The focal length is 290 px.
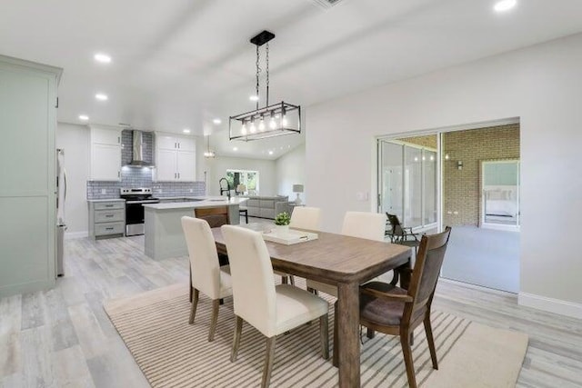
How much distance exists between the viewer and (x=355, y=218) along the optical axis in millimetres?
2963

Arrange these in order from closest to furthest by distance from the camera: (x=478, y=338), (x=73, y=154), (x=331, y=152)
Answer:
(x=478, y=338)
(x=331, y=152)
(x=73, y=154)

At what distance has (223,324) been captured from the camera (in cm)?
258

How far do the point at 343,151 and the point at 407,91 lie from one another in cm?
125

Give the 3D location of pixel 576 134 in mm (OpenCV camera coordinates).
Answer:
(2639, -547, 2688)

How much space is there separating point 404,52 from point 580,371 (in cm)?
298

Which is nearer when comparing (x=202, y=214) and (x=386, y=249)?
(x=386, y=249)

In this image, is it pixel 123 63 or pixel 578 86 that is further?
pixel 123 63

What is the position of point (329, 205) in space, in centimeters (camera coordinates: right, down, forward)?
(63, 19, 477)

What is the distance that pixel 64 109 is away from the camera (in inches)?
209

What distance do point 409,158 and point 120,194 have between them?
657cm

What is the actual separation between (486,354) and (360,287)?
1.13m

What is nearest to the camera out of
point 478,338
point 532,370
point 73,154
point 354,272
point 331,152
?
point 354,272

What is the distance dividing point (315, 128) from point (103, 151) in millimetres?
5003

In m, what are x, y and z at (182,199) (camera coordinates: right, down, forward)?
(-2.82, 0.14, 7.53)

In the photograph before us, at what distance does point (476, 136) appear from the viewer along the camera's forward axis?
700 cm

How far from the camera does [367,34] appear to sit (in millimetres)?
2686

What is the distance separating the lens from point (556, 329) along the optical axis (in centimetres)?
248

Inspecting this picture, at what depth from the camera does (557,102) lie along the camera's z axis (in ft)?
9.11

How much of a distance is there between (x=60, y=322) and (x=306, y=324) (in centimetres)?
218

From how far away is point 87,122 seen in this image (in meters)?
6.34

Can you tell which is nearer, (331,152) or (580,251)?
(580,251)

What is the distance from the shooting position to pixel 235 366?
1.98 meters
